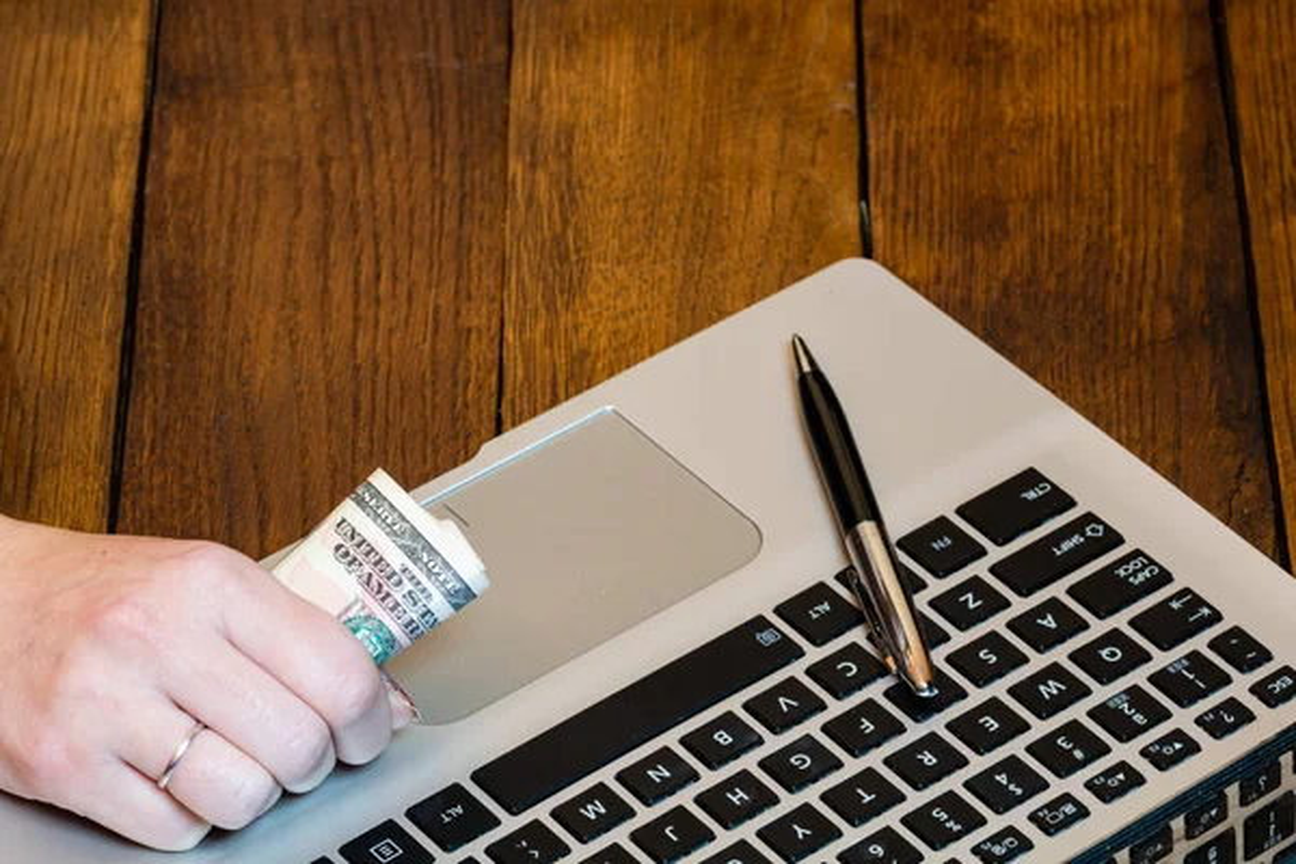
580 millimeters: is the rolled banknote at x=385, y=567 farther than that from the camera? Yes or no?
Answer: yes
Tell me the distance between the camera and the black key at x=638, y=716. (Unit: mm)
Answer: 828 millimeters
What's the camera's distance to the ballpoint pen at x=862, y=530? (Unit: mm)
Answer: 857 millimeters
